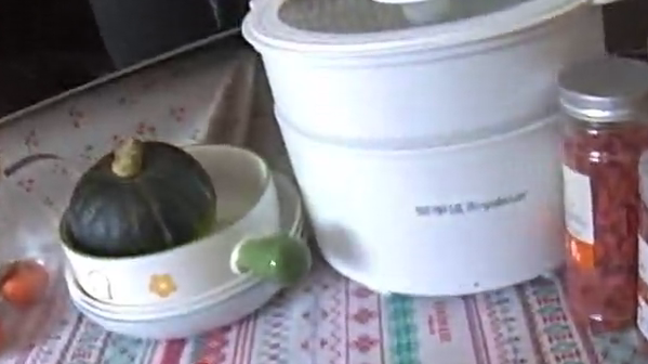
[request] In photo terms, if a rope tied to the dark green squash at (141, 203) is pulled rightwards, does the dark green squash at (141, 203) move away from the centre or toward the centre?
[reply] Toward the centre.
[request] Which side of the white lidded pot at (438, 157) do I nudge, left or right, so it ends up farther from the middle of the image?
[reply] Left.
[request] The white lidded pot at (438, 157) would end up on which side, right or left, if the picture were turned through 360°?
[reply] Right.
